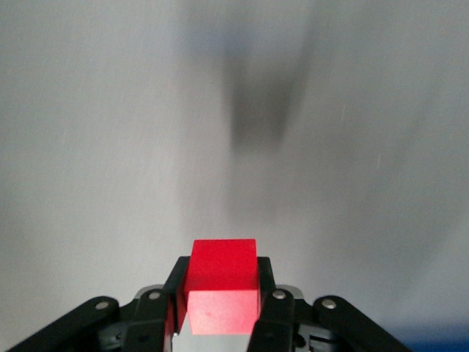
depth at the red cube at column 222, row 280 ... 13.3cm.
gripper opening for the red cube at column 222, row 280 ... 3.4cm.
